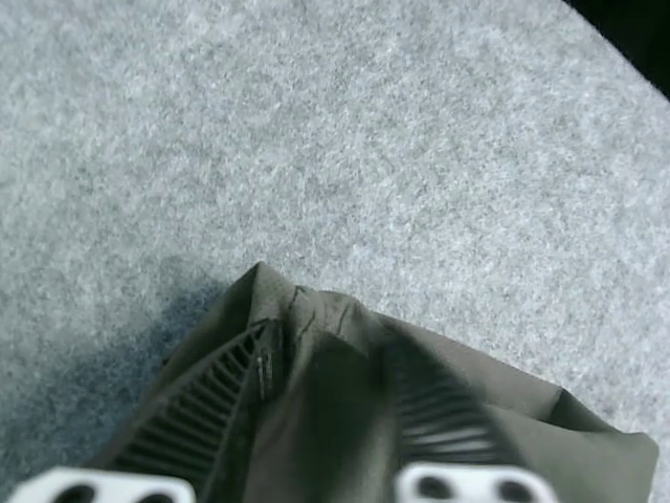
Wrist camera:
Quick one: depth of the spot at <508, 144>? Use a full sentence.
From the lens, the spot at <508, 144> is about 7.5 inches away.
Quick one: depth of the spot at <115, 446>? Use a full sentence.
From the lens, the spot at <115, 446> is about 3.2 inches away.
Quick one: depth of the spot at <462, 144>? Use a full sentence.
From the lens, the spot at <462, 144> is about 7.4 inches away.
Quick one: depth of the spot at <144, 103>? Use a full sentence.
From the lens, the spot at <144, 103> is about 6.8 inches away.
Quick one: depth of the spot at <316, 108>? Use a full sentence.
From the lens, the spot at <316, 108> is about 7.1 inches away.
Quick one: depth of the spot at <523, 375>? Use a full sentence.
From the lens, the spot at <523, 375> is about 7.1 inches away.
